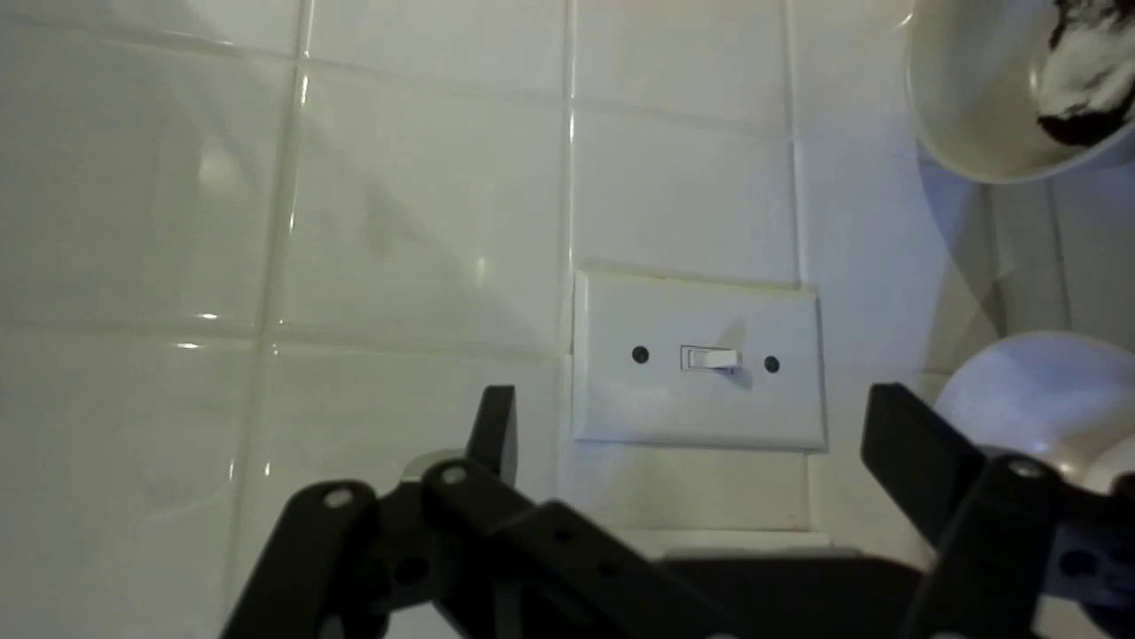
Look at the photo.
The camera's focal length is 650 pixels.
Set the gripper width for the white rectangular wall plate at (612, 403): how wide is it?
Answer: 6.9 cm.
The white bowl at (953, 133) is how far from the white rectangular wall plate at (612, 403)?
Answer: 19.9 cm.
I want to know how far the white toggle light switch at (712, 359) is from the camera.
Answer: 27.3 cm.
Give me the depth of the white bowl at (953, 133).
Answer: 29.5 cm.
